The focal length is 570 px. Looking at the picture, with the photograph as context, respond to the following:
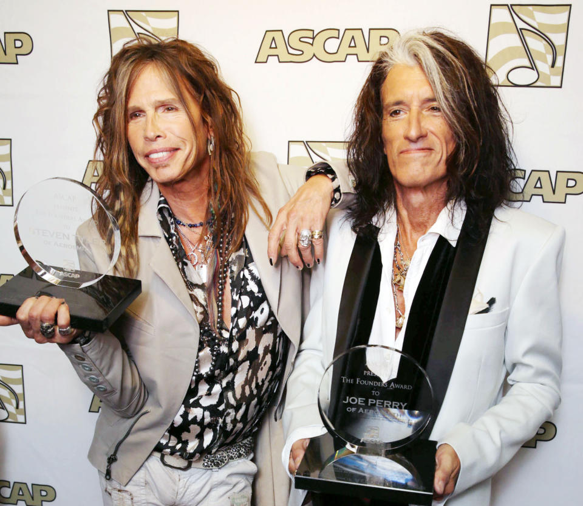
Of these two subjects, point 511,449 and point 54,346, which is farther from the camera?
point 54,346

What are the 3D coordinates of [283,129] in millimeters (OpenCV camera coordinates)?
(-22, -360, 1662)

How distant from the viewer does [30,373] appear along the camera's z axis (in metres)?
1.90

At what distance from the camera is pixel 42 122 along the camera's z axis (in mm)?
1751

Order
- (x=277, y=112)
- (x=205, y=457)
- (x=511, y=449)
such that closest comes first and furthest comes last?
1. (x=511, y=449)
2. (x=205, y=457)
3. (x=277, y=112)

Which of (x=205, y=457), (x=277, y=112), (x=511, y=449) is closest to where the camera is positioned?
(x=511, y=449)

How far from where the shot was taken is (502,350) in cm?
119

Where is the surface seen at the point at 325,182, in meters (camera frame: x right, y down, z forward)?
(0.08, -0.16, 1.32)

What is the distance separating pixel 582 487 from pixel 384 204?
1.11 metres

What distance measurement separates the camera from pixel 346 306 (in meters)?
1.24

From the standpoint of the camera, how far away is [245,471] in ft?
4.70

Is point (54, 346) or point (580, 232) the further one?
point (54, 346)

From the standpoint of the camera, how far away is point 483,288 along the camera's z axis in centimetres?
115

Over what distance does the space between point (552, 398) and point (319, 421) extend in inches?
19.4

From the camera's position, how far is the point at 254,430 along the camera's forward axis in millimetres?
1474

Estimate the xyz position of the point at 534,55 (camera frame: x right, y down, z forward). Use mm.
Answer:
(646, -525, 1514)

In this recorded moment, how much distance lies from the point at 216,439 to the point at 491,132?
935 mm

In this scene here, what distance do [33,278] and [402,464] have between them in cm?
86

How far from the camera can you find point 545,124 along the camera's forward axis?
1.54 meters

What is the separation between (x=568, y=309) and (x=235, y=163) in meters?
1.02

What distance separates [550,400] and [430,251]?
40 cm

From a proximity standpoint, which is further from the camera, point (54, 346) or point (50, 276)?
point (54, 346)

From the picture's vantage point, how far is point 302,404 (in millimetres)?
1271
